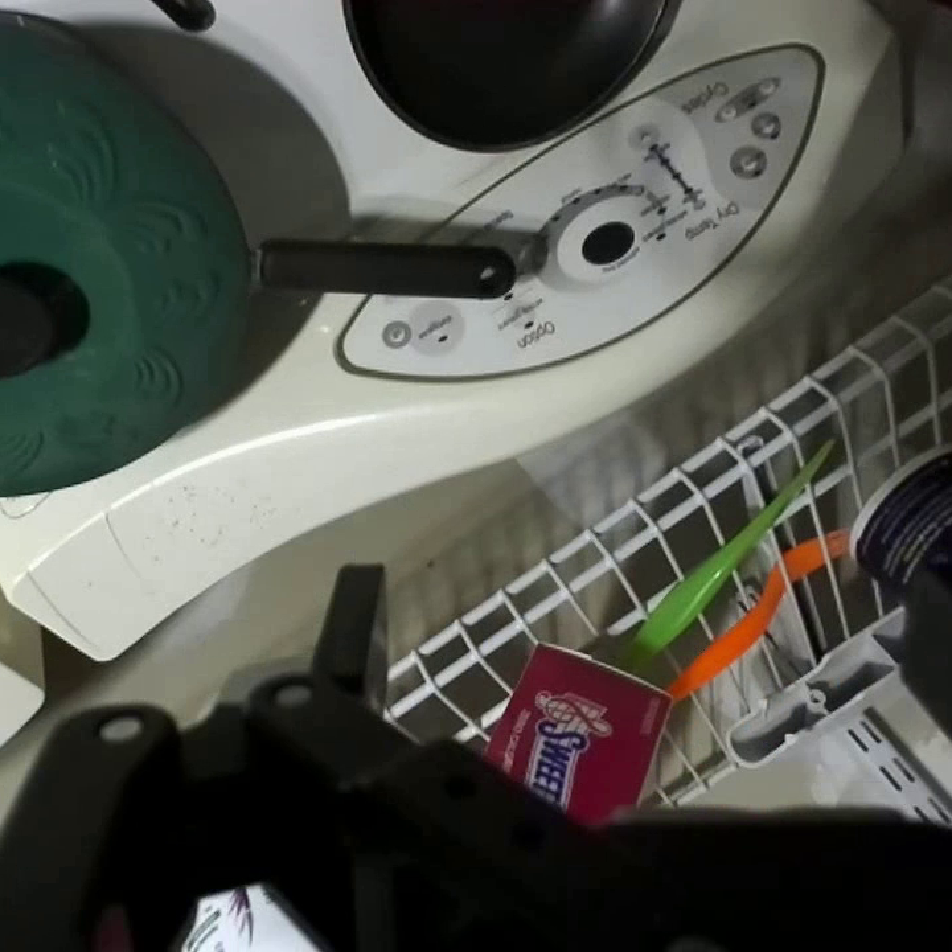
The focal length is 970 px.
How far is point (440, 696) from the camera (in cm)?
45.0
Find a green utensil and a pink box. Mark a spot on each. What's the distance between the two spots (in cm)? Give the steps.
Green utensil: at (693, 593), depth ≈ 46.8 cm
Pink box: at (575, 735), depth ≈ 40.9 cm
Difference in the image plane ≈ 8.3 cm
Depth difference = 46.8 - 40.9 = 5.9 cm
Total distance = sqrt(difference in the image plane^2 + depth difference^2) = sqrt(8.3^2 + 5.9^2) = 10.2 cm
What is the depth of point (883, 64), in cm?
61.4
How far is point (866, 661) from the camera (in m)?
0.598
